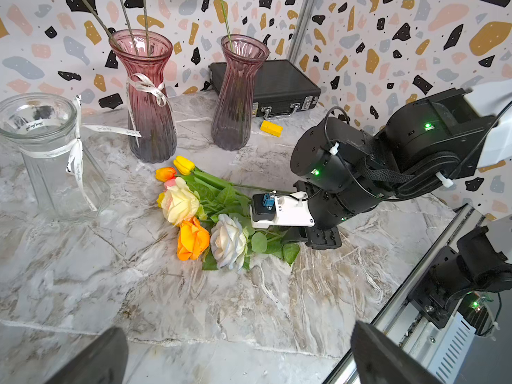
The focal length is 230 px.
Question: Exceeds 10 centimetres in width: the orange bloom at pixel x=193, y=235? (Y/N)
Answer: N

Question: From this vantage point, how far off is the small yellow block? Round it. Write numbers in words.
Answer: sixty-six centimetres

